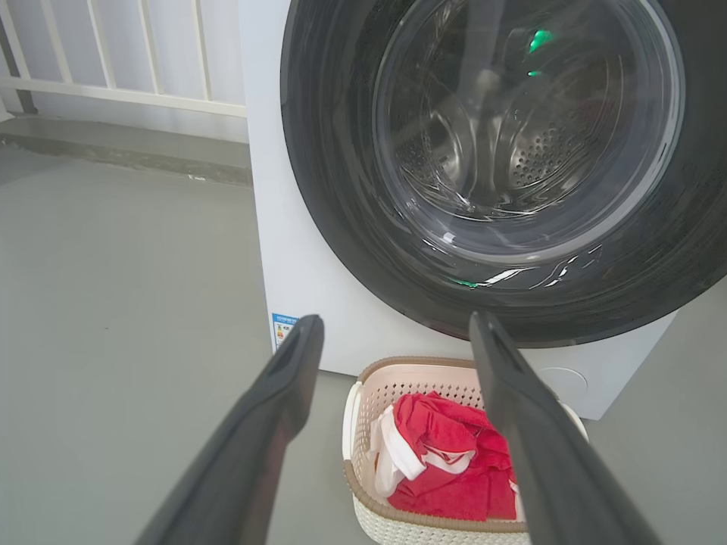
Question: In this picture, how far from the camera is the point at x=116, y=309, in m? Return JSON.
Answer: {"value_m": 0.751}

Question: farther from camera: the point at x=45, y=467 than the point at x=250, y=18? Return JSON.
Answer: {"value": true}

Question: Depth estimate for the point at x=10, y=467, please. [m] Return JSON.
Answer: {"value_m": 0.496}

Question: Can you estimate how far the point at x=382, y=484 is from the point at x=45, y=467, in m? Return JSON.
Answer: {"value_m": 0.462}

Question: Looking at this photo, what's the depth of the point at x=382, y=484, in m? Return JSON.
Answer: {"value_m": 0.489}

